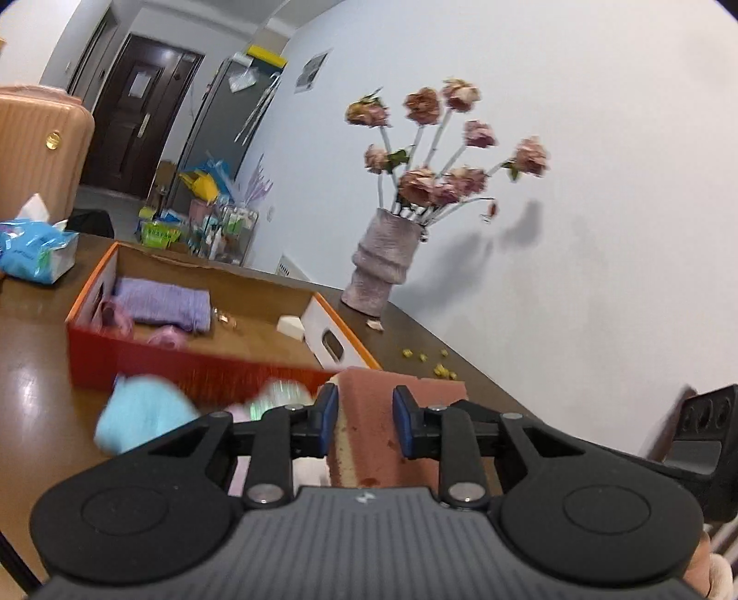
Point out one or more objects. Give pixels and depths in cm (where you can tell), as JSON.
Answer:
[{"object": "purple towel", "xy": [166, 307], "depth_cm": 36.5}, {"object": "red cardboard box", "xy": [208, 369], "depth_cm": 26.8}, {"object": "blue fluffy ball", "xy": [143, 416], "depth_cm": 20.5}, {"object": "brown table", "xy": [32, 369]}, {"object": "blue tissue pack", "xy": [32, 252]}]

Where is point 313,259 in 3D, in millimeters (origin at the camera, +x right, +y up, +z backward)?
(-230, 209, -1442)

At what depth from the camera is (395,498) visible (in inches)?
2.26

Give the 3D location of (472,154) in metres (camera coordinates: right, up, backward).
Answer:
(0.293, 0.432, -0.872)

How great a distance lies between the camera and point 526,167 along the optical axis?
596 mm

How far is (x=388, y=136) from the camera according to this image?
46.56 inches

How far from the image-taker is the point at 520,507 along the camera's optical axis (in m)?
0.051

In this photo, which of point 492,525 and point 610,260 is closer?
point 492,525

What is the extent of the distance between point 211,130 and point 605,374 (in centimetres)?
305.0

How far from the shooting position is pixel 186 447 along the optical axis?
77mm

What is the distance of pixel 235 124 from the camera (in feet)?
8.187

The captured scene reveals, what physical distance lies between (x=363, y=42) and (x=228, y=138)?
5.129ft

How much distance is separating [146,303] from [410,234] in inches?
21.28

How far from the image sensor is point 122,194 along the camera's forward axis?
3419 millimetres

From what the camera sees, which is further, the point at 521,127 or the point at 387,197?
the point at 387,197

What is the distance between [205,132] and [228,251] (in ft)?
4.148

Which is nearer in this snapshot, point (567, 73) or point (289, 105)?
point (567, 73)

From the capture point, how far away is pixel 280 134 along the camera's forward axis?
210.2cm
